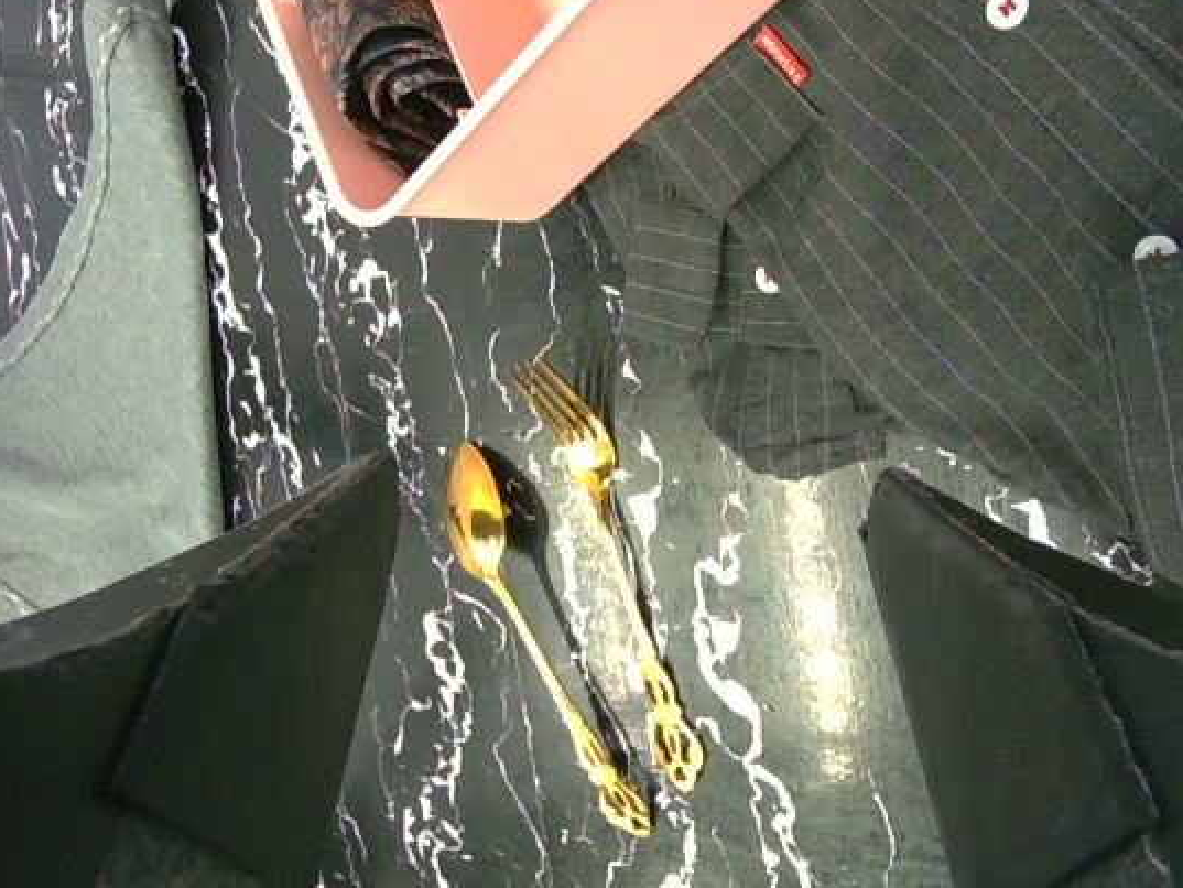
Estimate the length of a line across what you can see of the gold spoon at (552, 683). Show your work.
Physical size ≈ 19.0 cm
Edge pixels: (451, 466), (620, 827)
Size in the image = √((620 − 451)² + (827 − 466)²) = 399 px
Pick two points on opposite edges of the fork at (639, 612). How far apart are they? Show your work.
Physical size ≈ 19.6 cm
Edge pixels: (545, 361), (700, 774)
Size in the image = √((700 − 545)² + (774 − 361)²) = 441 px
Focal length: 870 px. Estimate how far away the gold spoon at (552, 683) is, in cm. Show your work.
Distance from the camera = focal length × physical size ÷ size in the image = 870 × 19.0 ÷ 399 = 41.4 cm
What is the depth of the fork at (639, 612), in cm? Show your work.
Distance from the camera = focal length × physical size ÷ size in the image = 870 × 19.6 ÷ 441 = 38.7 cm
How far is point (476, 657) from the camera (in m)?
0.448
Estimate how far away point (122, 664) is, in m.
0.071
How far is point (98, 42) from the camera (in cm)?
52.7
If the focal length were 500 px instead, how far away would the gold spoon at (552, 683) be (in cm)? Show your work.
Distance from the camera = focal length × physical size ÷ size in the image = 500 × 19.0 ÷ 399 = 23.8 cm
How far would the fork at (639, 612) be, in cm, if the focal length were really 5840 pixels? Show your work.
Distance from the camera = focal length × physical size ÷ size in the image = 5840 × 19.6 ÷ 441 = 259.6 cm
